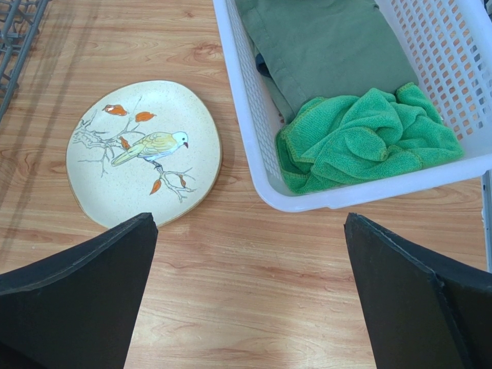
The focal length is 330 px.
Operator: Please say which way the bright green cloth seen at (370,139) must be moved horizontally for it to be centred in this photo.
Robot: Left.
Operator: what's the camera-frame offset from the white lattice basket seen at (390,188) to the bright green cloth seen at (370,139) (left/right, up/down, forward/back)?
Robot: Left: 0.9 centimetres; up: 4.7 centimetres; forward: 2.4 centimetres.
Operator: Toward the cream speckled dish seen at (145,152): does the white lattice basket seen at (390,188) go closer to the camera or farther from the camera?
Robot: Farther.
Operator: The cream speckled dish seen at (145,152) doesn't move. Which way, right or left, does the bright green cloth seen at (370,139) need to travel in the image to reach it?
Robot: Left.
